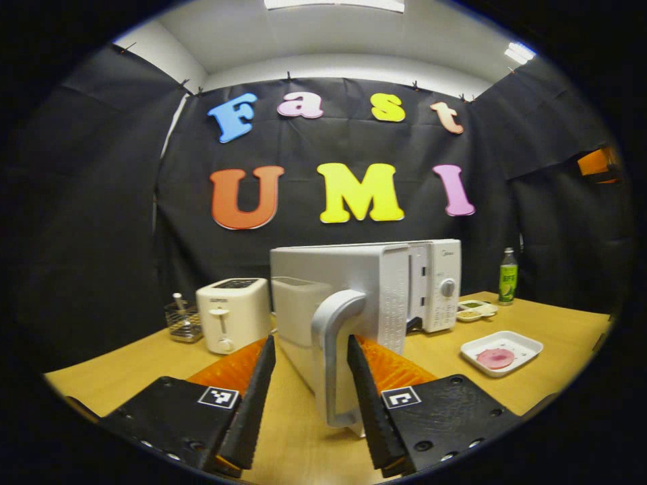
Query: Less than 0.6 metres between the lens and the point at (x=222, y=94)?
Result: No.
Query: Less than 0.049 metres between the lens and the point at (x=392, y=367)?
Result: No.
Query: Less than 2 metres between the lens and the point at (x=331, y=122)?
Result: Yes.
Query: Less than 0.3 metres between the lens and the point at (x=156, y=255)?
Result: No.
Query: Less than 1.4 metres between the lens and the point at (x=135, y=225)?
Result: Yes.
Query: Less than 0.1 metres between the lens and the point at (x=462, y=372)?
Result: No.
